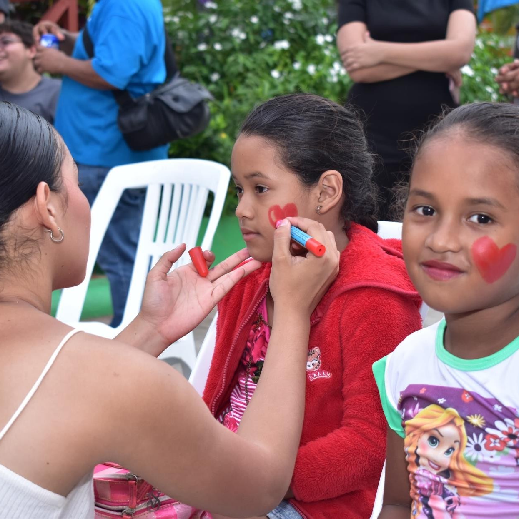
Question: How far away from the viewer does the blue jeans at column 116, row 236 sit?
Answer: Around 12.1 ft.

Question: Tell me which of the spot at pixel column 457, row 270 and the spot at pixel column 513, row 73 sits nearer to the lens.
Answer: Looks like the spot at pixel column 457, row 270.

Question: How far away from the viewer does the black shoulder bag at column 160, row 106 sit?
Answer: About 11.8 ft.

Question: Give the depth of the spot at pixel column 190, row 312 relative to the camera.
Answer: That's 7.6 ft.

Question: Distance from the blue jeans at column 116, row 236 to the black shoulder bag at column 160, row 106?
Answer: Just about 1.4 ft.

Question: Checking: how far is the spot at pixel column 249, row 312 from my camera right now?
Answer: I'd estimate 7.7 ft.

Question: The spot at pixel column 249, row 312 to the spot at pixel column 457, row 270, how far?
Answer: They're about 1.7 ft apart.

